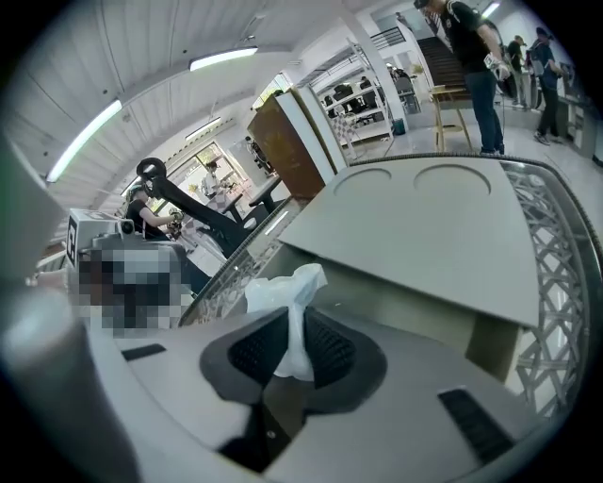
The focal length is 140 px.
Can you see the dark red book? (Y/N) N.
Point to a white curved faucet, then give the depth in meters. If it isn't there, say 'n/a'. n/a
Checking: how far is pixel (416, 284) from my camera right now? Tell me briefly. Depth: 0.068 m.
